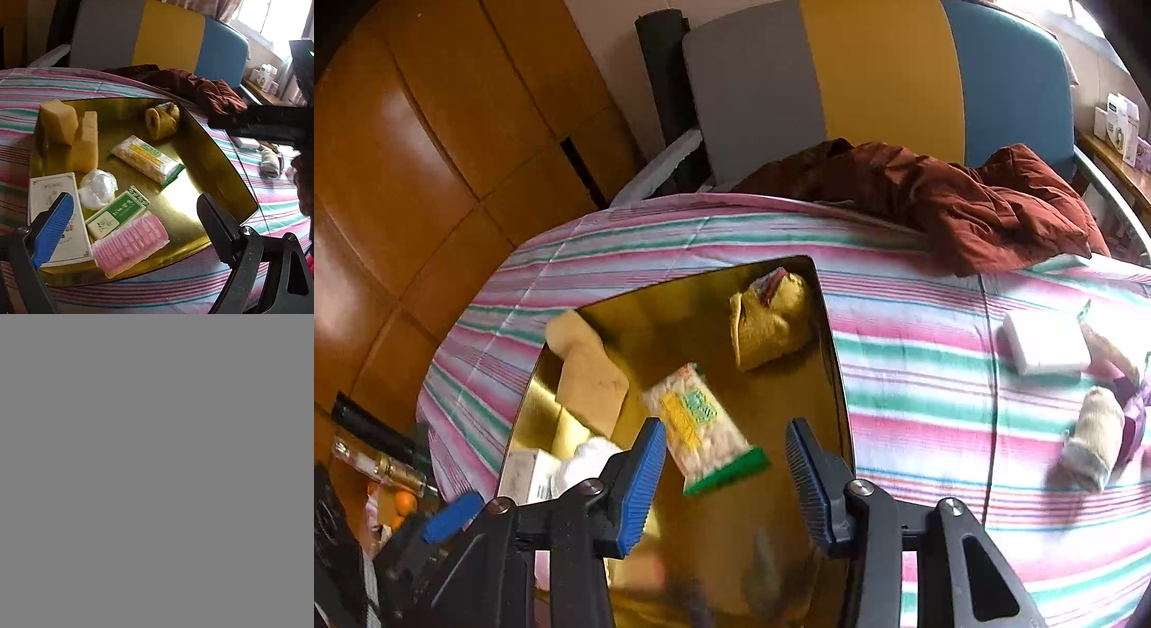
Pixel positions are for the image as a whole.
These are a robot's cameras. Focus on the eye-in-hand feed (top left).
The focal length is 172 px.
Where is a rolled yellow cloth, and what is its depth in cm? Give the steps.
Position in the image: (162, 121)
Endpoints: (158, 104), (168, 137)
Size in pixels = √((168 - 158)² + (137 - 104)²) = 34 px
Real size ≈ 6.5 cm
Depth = focal length × real size / size in pixels = 172 × 6.5 / 34 = 32.9 cm
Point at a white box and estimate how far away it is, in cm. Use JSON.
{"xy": [43, 193], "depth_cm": 14.7}
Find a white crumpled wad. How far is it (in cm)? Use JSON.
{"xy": [97, 188], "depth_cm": 17.7}
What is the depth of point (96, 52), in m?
0.857
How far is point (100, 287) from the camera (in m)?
0.132
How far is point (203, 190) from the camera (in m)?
0.256
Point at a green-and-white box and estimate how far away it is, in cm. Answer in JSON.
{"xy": [118, 212], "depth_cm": 16.8}
